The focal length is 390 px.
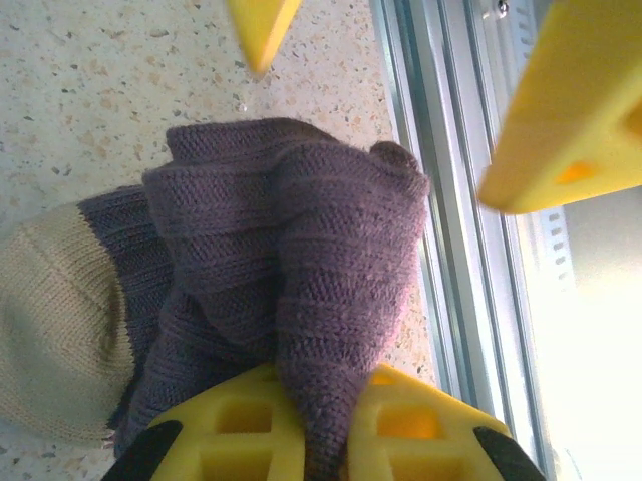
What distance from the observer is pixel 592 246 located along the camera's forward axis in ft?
1.090

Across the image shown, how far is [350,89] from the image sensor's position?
0.185 meters

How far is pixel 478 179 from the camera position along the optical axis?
0.242m

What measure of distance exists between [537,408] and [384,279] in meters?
0.261

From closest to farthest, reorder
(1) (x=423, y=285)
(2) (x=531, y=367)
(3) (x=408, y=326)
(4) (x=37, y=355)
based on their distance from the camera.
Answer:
(4) (x=37, y=355) → (3) (x=408, y=326) → (1) (x=423, y=285) → (2) (x=531, y=367)

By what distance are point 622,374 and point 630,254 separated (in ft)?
0.382

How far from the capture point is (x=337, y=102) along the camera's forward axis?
0.180 metres

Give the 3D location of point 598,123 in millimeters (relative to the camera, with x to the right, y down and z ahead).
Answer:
(46, -19, 64)

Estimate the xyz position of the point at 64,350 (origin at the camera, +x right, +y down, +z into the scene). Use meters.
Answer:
(-0.070, 0.030, 0.106)

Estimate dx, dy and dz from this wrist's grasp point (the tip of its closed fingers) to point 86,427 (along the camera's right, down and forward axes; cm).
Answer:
(-6.9, 2.0, 1.8)

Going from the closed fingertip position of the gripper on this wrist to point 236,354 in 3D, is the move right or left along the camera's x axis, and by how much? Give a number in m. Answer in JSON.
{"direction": "left", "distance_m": 0.019}

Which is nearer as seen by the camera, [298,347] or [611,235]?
[298,347]

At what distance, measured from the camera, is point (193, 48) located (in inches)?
5.58

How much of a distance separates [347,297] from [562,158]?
1.76 inches

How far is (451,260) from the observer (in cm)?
23.5

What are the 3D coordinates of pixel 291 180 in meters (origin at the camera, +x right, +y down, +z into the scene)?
(-0.005, -0.011, 0.072)

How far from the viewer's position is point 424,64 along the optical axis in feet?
0.747

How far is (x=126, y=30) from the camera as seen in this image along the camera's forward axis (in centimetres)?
12.9

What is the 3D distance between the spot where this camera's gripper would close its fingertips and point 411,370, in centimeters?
11.6

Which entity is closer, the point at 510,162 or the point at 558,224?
the point at 510,162

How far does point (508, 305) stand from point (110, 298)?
23.2 centimetres

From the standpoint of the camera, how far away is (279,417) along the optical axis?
0.211 feet

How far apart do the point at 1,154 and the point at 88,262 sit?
0.038m

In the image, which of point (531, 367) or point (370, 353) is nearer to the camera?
point (370, 353)

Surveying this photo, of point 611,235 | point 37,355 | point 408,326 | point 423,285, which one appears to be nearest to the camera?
point 37,355

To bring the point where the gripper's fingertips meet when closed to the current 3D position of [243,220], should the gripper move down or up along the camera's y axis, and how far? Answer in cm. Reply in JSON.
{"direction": "up", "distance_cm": 3.8}

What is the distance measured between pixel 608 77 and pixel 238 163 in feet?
0.219
